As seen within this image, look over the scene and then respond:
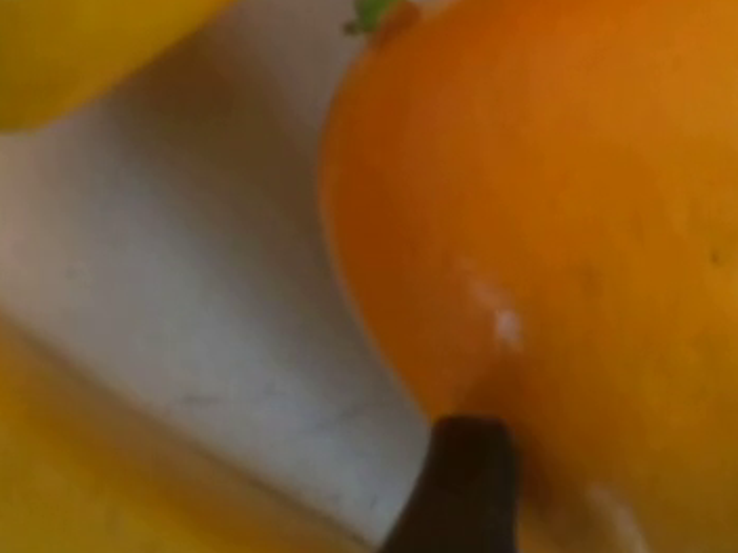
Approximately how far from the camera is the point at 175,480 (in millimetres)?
150

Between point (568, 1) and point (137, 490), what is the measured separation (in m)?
0.071

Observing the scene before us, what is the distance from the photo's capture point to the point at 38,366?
0.154 meters

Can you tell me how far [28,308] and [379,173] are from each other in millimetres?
64

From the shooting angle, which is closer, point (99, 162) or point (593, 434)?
point (593, 434)

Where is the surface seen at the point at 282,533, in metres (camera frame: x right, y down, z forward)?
(-0.010, 0.031, 0.155)

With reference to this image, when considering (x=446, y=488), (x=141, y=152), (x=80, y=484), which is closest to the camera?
(x=446, y=488)

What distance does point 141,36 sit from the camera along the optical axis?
0.119 m

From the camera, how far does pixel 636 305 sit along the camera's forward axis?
0.104m

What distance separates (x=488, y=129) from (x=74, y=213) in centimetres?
7.0

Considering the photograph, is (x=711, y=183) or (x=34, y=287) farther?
(x=34, y=287)

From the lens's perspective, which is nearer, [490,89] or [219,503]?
[490,89]

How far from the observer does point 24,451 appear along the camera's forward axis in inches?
5.37

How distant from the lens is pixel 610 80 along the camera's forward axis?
107 millimetres

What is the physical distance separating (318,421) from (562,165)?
0.241 ft

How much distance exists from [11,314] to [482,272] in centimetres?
7.4

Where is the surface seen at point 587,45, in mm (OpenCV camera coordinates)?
(19, -20, 108)

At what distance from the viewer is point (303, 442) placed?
171 mm

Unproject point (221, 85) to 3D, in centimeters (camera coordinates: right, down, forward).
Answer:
(-1.8, -2.3, 15.6)

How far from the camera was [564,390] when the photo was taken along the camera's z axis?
0.107 meters

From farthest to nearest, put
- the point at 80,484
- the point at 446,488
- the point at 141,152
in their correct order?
the point at 141,152, the point at 80,484, the point at 446,488

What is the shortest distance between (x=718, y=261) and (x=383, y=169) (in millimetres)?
31

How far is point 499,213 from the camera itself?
109 millimetres
